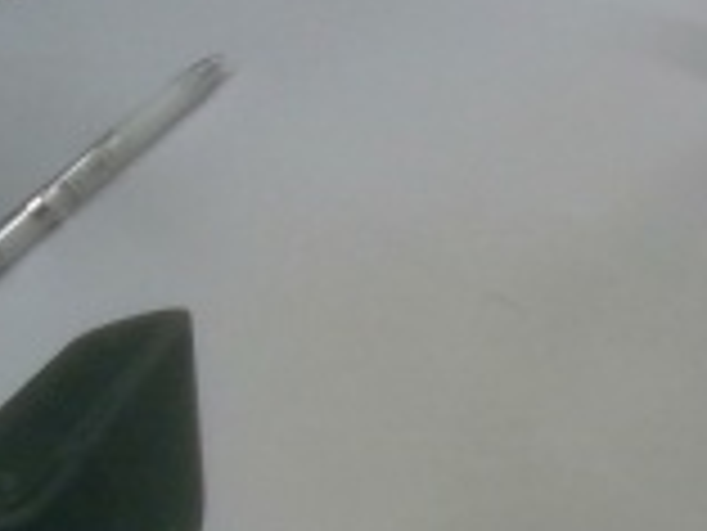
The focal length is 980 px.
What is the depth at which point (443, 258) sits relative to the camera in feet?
0.861

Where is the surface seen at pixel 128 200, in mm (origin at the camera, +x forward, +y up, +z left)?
(329, 21, 72)

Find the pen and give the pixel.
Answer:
(65, 191)

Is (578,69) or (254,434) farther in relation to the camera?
(578,69)

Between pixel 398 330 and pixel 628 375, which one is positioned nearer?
pixel 628 375

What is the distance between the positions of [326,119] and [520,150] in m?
0.075

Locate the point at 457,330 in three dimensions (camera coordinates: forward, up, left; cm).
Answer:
(24.1, -1.6, -2.6)

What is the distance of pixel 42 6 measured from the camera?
1.544ft

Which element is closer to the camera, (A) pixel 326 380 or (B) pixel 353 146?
(A) pixel 326 380

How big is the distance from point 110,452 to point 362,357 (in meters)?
0.168

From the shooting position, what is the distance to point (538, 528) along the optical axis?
0.634 feet

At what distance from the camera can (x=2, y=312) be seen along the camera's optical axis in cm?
30.3

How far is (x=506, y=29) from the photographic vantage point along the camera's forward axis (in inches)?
13.42

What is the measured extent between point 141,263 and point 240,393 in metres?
0.072

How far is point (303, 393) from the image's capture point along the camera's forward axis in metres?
0.241

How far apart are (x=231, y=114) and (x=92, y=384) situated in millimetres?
275

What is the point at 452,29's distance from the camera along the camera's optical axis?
351 mm

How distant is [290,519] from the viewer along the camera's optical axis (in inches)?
8.44
